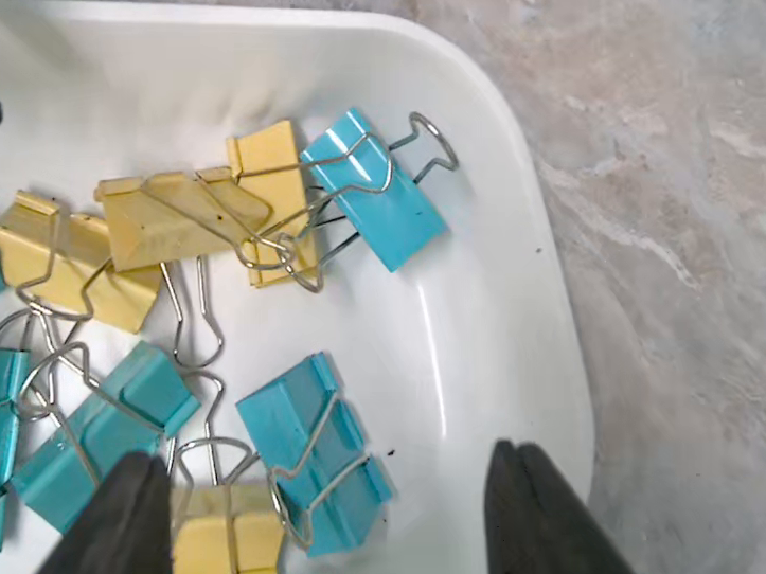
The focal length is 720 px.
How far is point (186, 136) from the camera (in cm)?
24.8
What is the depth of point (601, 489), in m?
0.279
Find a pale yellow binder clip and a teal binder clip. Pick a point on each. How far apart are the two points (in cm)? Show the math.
Pale yellow binder clip: pixel (58, 265), depth ~ 22.0 cm
Teal binder clip: pixel (305, 432), depth ~ 23.1 cm
Gap across the image ~ 9.2 cm
Depth gap = 23.1 - 22.0 = 1.1 cm
Straight-line distance = sqrt(gap across the image**2 + depth gap**2) = sqrt(9.2**2 + 1.1**2) = 9.3 cm
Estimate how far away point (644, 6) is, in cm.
39.6
